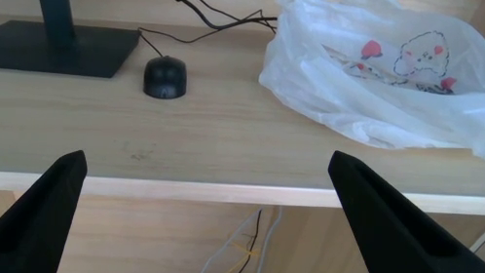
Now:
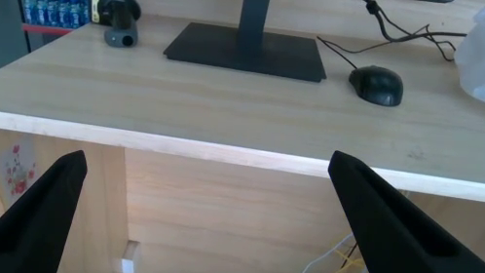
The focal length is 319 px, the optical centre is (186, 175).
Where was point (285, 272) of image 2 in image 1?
[198, 267]
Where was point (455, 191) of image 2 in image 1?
[167, 191]
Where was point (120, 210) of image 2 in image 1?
hidden
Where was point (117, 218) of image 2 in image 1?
hidden
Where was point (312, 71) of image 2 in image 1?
[105, 67]
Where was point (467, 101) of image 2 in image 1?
[264, 88]
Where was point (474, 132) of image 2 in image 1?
[240, 121]
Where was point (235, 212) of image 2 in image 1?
[132, 212]
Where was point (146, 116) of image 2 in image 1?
out of view
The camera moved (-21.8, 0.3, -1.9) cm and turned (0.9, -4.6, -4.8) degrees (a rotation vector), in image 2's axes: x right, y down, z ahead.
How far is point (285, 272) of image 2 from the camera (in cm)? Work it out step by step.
Same point in image 1: (198, 267)
Lens distortion: small
With the camera's turn undone = (198, 267) rotated by (-0.9, 4.6, 4.8) degrees = (216, 275)
Shift in x = 216 − 285 = -69 px
Pixels from centre = 216 − 186 = 30 px
Depth = (focal length × move right − pixels from centre × move ahead) / shift = (319 × (-21.8) − 30 × (-1.9)) / (-69) = (-6954.2 − (-57)) / (-69) = -6897.2 / (-69) = 100.0 cm
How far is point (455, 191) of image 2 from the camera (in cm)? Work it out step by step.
Same point in image 1: (167, 191)
Lens distortion: small
With the camera's turn undone = (167, 191) rotated by (-0.9, 4.6, 4.8) degrees = (191, 195)
Shift in x = 191 − 455 = -264 px
Pixels from centre = 191 − 186 = 5 px
Depth = (focal length × move right − pixels from centre × move ahead) / shift = (319 × (-21.8) − 5 × (-1.9)) / (-264) = (-6954.2 − (-9.5)) / (-264) = -6944.7 / (-264) = 26.3 cm
